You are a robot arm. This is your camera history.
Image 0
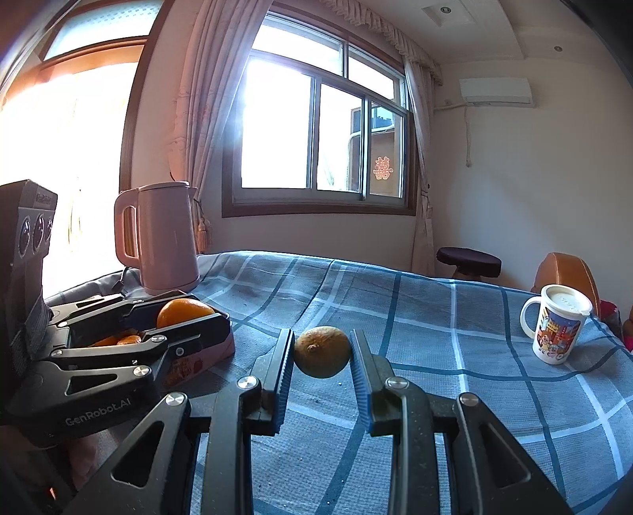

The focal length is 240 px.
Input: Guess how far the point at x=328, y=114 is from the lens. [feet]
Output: 4.9 ft
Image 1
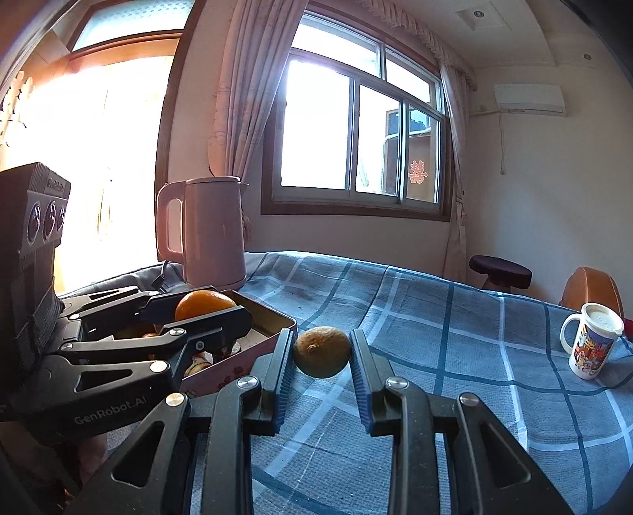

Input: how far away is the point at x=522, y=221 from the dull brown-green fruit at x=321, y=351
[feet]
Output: 8.3 ft
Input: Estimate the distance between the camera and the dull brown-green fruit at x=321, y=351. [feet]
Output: 0.3 ft
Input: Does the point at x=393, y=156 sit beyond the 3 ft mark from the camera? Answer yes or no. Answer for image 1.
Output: yes
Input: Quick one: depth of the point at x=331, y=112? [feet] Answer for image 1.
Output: 4.4 ft
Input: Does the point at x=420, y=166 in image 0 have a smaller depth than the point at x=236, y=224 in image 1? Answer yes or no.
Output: no
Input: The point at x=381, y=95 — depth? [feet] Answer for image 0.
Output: 5.5 ft
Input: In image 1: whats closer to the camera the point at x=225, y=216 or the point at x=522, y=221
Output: the point at x=225, y=216
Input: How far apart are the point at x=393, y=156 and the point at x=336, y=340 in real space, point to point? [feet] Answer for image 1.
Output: 6.4 ft
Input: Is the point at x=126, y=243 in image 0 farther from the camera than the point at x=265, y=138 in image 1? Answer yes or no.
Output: no
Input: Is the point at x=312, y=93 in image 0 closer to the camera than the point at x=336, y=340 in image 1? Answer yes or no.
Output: no
